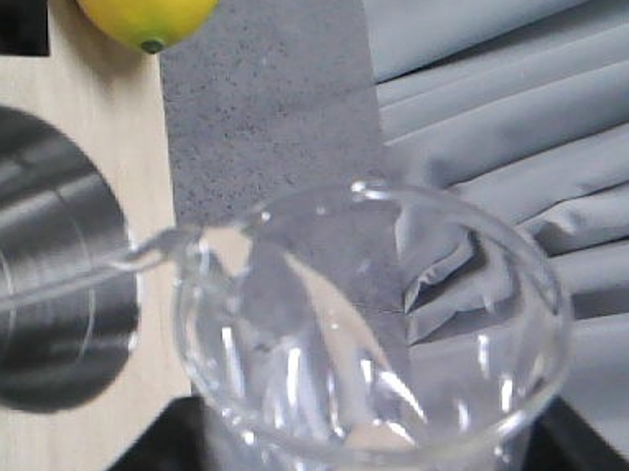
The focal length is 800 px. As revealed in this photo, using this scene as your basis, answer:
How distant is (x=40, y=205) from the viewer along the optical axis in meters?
0.149

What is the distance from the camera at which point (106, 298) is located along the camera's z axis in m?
0.148

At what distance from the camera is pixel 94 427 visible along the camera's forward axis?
0.297m

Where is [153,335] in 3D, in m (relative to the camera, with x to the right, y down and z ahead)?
(-0.065, 0.041, 0.334)

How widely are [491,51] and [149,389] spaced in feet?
1.532

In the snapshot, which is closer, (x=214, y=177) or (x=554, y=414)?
(x=554, y=414)

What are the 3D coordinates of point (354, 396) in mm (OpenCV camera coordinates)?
(7, 26, 131)

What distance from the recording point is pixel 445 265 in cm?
14.3

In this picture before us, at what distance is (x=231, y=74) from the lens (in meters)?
0.478

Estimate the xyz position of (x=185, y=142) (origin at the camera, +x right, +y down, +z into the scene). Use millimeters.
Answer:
(-66, -48, 422)

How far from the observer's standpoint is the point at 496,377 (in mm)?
145

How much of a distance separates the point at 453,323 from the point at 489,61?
56.1cm

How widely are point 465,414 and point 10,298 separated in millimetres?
80

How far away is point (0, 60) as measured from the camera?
28.9cm

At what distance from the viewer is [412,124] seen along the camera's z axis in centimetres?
68.0

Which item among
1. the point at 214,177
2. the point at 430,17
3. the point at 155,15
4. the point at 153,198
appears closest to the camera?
the point at 155,15

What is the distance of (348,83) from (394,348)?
52.8 cm

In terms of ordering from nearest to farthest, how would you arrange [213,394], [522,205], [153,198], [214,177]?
[213,394] < [153,198] < [214,177] < [522,205]

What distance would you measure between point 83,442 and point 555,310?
6.90 inches

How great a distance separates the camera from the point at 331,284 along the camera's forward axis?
0.123 metres

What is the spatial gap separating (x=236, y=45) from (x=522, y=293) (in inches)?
15.46

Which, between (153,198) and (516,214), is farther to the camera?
(516,214)

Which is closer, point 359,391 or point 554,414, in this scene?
point 554,414
